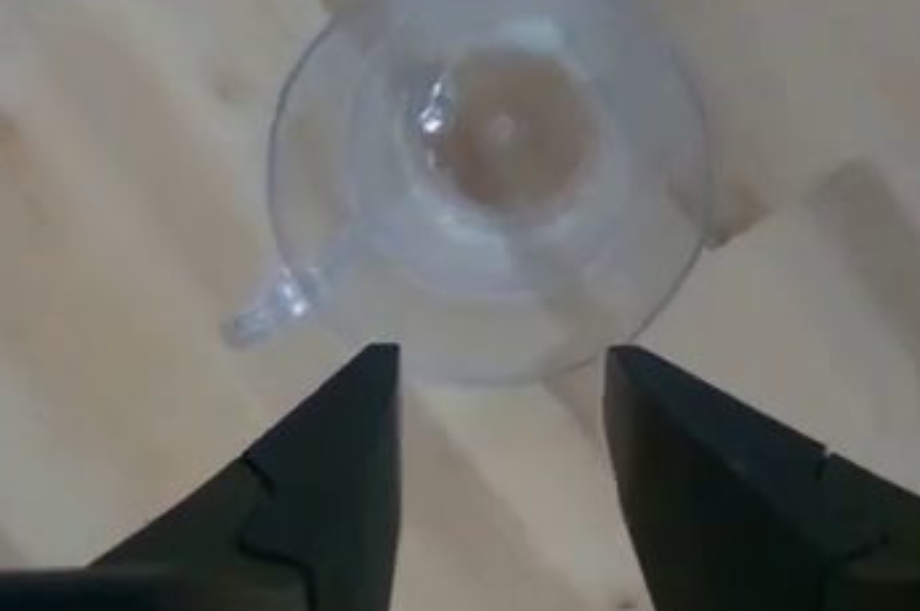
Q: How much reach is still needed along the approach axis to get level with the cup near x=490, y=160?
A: About 119 millimeters
